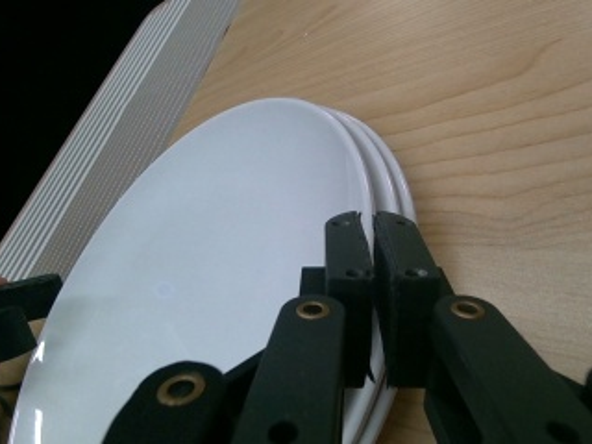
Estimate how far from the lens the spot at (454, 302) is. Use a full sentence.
In camera coordinates, the spot at (454, 302) has a depth of 2.7 in.
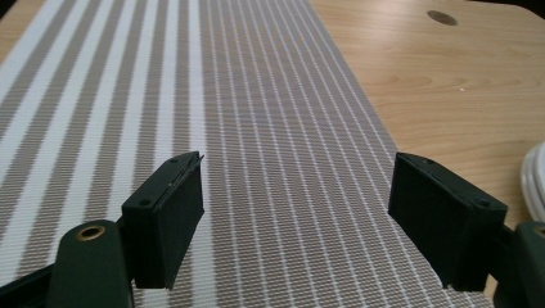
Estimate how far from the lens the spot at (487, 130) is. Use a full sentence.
In camera coordinates, the spot at (487, 130) has a depth of 10.5 in.
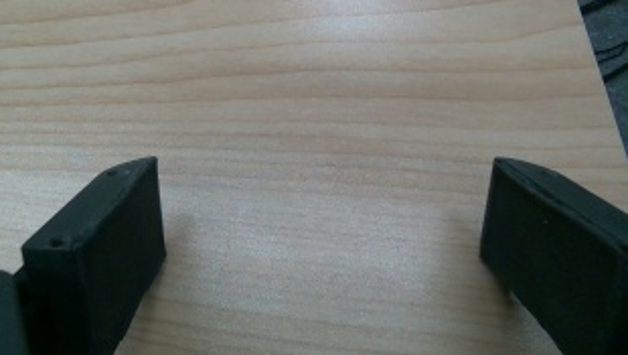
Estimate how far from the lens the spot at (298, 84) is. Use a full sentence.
In camera coordinates, the spot at (298, 84) has a depth of 5.0 in.
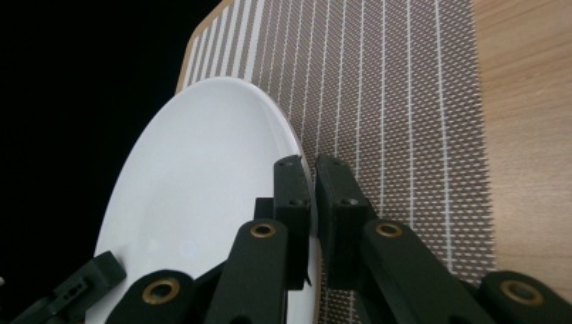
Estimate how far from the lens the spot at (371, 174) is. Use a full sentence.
In camera coordinates, the spot at (371, 174) has a depth of 5.2 in.
